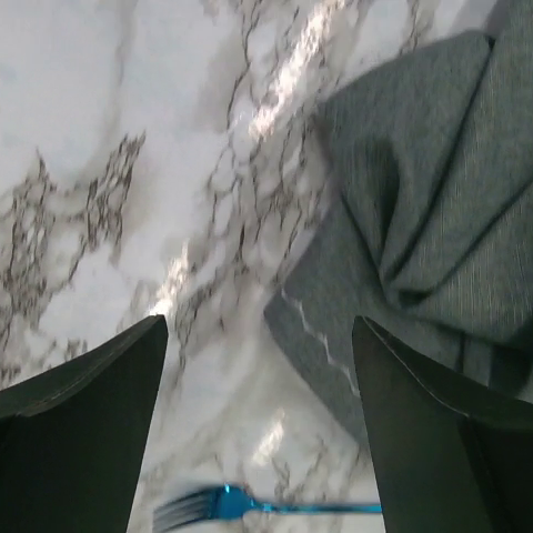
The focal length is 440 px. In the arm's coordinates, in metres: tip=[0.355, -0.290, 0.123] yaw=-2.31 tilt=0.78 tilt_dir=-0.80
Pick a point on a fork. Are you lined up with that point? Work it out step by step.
Fork: at (221, 502)
Where the gripper would land, going straight down: (255, 285)
Offset right in the picture ~ -0.023 m
Offset up in the picture ~ -0.138 m
Picture right, in the arm's axes = (cos(yaw), sin(yaw)) = (cos(-2.31), sin(-2.31)) = (-0.674, -0.739)
Picture up, in the arm's axes = (-sin(yaw), cos(yaw)) = (0.739, -0.674)
Move = offset right * picture right + offset up * picture up = -0.023 * (-0.674, -0.739) + (-0.138) * (0.739, -0.674) = (-0.086, 0.110) m
Target = tip + move = (0.355, -0.290) + (-0.086, 0.110) = (0.269, -0.180) m
Length of the move = sqrt((-0.086)**2 + 0.110**2) = 0.140 m
Lined up (within 0.02 m)? 0.140 >= 0.02, so no
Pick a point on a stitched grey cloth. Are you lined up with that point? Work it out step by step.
Stitched grey cloth: at (475, 232)
Where the gripper would land, going straight down: (255, 285)
Offset right in the picture ~ 0.107 m
Offset up in the picture ~ 0.031 m
Picture right, in the arm's axes = (cos(yaw), sin(yaw)) = (cos(-2.31), sin(-2.31)) = (-0.674, -0.739)
Picture up, in the arm's axes = (-sin(yaw), cos(yaw)) = (0.739, -0.674)
Move = offset right * picture right + offset up * picture up = 0.107 * (-0.674, -0.739) + 0.031 * (0.739, -0.674) = (-0.049, -0.100) m
Target = tip + move = (0.355, -0.290) + (-0.049, -0.100) = (0.306, -0.390) m
Length of the move = sqrt((-0.049)**2 + (-0.100)**2) = 0.111 m
Lined up (within 0.02 m)? 0.111 >= 0.02, so no
